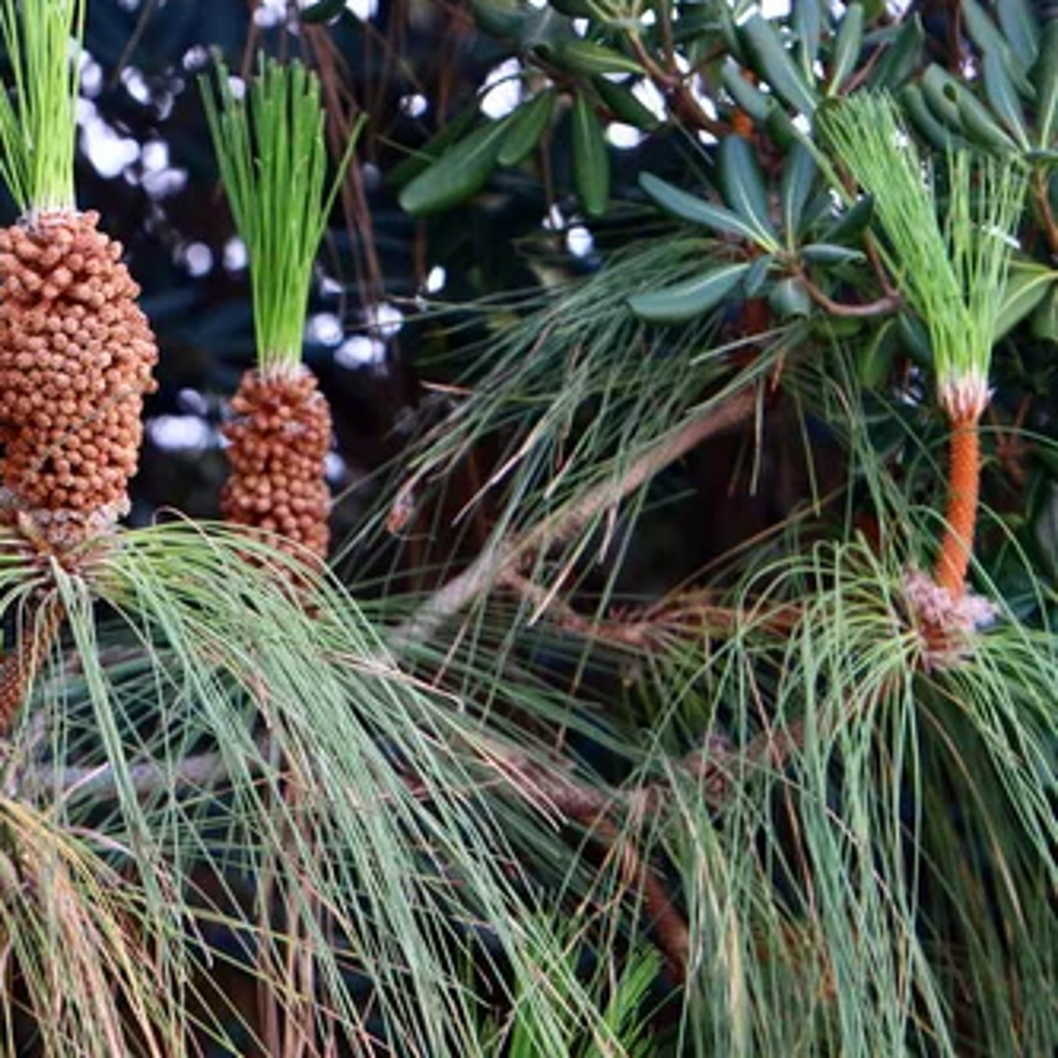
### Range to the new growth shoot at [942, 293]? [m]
1.275 metres.

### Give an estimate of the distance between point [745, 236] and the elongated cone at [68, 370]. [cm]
31.9 centimetres.

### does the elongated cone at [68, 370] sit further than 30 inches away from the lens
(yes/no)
Yes.

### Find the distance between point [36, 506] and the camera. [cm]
112.6 centimetres.

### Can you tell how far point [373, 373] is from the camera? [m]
1.801 metres.

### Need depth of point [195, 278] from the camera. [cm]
189.3 centimetres.

